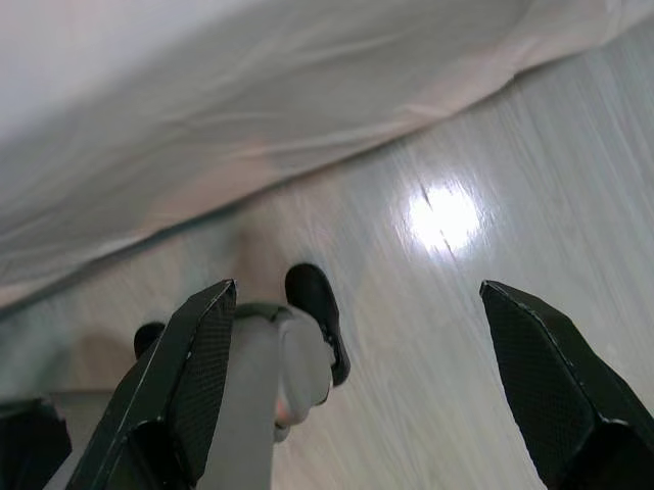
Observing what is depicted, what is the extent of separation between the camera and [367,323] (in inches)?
24.32

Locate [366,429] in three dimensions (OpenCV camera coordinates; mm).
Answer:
(59, 286, 625)

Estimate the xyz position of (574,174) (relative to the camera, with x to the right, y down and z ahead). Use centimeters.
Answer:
(35.1, -9.4, 58.5)

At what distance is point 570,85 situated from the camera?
586mm

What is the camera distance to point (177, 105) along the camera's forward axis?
216 mm

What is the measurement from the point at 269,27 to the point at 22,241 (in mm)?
235

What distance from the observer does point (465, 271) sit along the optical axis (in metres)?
0.59

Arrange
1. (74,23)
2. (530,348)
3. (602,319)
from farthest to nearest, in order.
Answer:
(602,319) → (74,23) → (530,348)

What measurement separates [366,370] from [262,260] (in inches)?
8.94

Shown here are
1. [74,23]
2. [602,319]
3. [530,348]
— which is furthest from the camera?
[602,319]

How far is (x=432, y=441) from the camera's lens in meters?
0.61

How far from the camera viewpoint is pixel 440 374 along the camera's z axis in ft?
1.98

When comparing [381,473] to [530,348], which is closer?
[530,348]

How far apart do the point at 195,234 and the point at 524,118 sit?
51.4 centimetres

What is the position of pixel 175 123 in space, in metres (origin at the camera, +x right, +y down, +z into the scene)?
(-0.084, -0.065, 0.229)

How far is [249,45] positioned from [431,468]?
2.070 feet

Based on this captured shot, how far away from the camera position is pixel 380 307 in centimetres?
61.3

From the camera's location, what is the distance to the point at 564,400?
0.07 metres

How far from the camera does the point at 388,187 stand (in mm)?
602

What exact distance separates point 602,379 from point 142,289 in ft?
2.20

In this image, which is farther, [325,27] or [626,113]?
[626,113]

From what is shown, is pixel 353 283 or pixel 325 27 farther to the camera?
pixel 353 283

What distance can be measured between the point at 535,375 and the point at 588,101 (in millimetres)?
640
